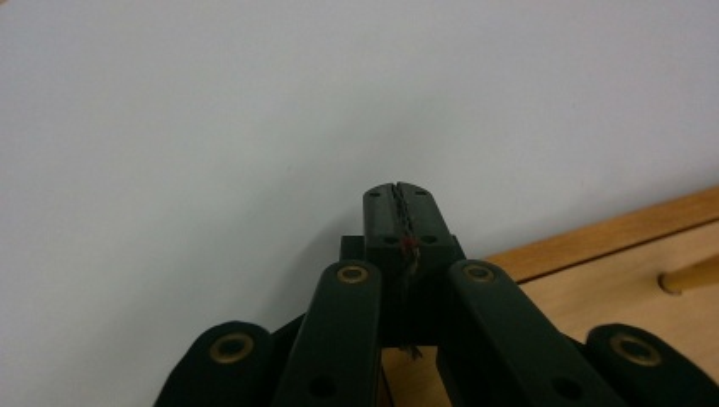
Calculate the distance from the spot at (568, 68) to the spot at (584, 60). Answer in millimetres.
8 mm

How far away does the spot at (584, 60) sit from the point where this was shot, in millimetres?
154 mm

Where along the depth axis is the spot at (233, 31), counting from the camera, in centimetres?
17.4 cm

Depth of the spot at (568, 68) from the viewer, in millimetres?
153 mm

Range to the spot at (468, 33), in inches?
6.4 in

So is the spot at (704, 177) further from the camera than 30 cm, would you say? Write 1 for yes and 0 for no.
0

